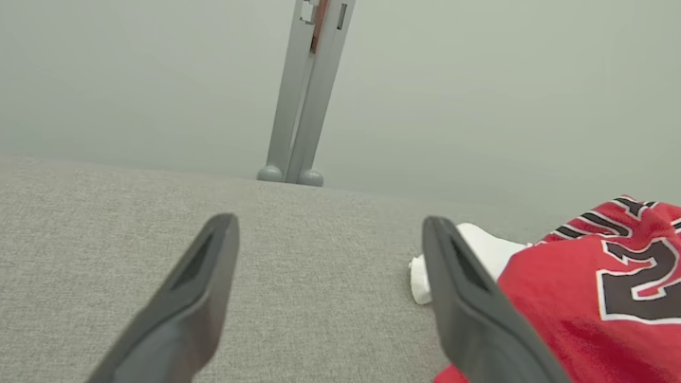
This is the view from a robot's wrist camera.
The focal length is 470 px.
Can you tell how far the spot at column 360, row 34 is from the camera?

about 0.679 m

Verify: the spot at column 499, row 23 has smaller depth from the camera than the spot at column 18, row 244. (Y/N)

N

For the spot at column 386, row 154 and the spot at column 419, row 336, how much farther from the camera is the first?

about 0.503 m

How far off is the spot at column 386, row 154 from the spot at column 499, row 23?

about 0.262 m

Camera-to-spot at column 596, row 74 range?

about 0.812 m

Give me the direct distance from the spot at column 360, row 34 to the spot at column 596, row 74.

about 0.428 m

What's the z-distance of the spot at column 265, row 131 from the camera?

about 0.715 m

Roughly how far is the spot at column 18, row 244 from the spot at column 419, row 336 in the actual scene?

about 0.254 m

